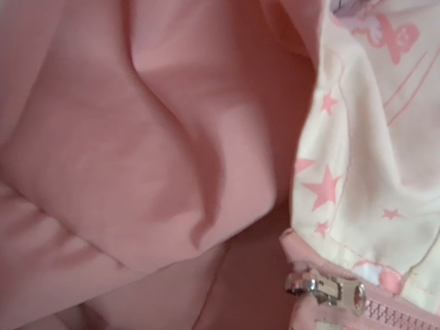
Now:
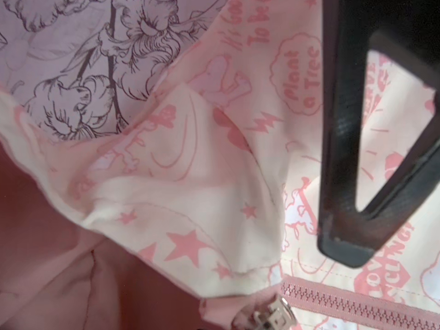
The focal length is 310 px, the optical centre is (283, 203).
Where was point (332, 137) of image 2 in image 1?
moved
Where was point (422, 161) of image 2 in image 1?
moved
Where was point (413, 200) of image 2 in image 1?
moved
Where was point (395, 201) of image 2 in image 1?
moved
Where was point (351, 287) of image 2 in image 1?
out of view
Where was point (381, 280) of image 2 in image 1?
out of view
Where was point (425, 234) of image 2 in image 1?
out of view
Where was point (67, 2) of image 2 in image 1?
out of view
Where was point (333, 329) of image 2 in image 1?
out of view
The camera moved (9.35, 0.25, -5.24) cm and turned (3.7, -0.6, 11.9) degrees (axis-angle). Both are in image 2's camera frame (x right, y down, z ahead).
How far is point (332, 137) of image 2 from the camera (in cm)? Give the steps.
Match in image 1: it moved, so can't triangulate
Depth by eye ≈ 8.5 cm
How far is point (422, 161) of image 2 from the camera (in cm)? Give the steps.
Match in image 1: it moved, so can't triangulate
Depth by eye ≈ 9.6 cm
